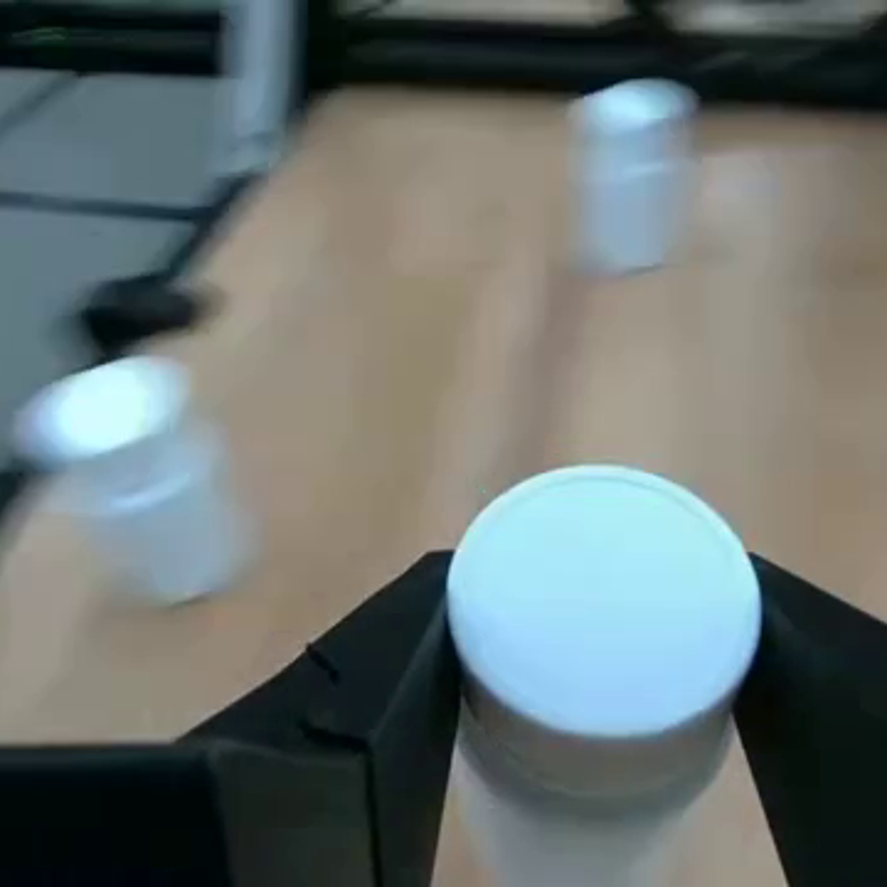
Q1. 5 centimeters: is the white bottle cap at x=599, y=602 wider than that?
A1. no

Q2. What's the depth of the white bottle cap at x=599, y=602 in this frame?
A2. around 87 millimeters

